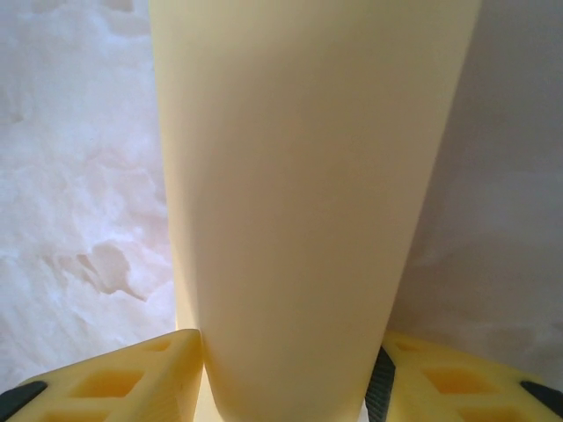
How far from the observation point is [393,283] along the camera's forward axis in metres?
0.08

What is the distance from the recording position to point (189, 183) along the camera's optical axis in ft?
0.27

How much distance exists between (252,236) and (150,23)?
0.07 meters

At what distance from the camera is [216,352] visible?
0.294ft

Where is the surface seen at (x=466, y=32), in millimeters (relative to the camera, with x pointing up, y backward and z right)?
(33, -62, 33)

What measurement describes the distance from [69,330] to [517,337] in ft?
0.73

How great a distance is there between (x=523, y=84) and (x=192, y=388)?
0.316ft

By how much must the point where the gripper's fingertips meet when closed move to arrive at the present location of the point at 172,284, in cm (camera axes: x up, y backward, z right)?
(0.8, -4.2, -4.3)

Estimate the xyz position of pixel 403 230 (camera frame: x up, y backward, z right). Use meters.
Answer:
(-0.003, -0.073, 0.026)

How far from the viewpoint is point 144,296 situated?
149 millimetres

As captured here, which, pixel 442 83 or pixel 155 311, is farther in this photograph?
pixel 155 311

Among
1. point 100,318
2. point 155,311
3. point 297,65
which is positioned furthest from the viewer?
point 100,318

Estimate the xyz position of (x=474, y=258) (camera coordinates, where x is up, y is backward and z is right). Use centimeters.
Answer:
(-1.0, -7.7, 4.3)

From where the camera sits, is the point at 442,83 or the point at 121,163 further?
the point at 121,163

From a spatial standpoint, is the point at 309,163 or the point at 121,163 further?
the point at 121,163

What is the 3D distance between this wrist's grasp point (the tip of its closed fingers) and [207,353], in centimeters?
2.1

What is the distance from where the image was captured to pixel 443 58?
2.38 inches

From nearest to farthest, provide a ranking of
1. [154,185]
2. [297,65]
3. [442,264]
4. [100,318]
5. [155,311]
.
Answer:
[297,65] → [442,264] → [154,185] → [155,311] → [100,318]

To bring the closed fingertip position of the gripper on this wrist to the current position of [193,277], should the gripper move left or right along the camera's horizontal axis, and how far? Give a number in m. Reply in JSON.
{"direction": "left", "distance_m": 0.024}

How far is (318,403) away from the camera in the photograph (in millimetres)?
85

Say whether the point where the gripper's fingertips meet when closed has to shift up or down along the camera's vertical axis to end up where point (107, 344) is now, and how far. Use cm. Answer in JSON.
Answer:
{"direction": "down", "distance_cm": 3.4}

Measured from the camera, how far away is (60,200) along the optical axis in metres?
0.15

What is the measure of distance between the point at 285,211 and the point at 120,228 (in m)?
0.10

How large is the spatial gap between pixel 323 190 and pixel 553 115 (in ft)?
0.14

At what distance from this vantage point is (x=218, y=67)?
0.219 ft

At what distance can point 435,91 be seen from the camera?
0.06 metres
